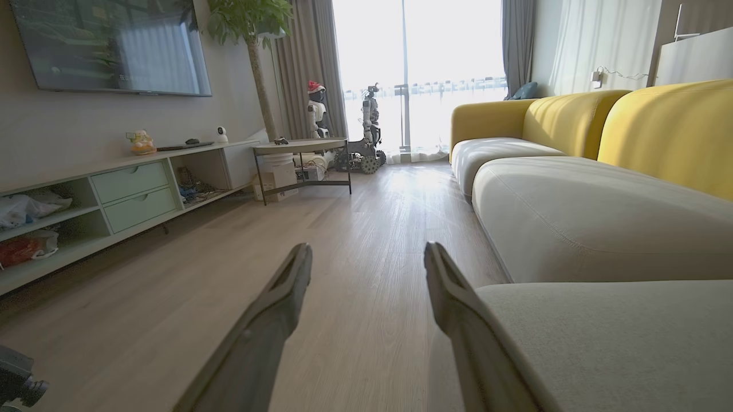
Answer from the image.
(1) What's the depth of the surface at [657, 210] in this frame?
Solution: 63cm
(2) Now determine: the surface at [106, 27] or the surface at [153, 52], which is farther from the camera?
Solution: the surface at [153, 52]
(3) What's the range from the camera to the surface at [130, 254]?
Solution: 155cm
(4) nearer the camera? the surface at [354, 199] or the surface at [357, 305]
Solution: the surface at [357, 305]
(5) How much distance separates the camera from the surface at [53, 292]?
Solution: 122cm
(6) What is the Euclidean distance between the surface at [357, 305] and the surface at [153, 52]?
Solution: 215cm
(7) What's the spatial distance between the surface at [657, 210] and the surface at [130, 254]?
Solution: 219cm
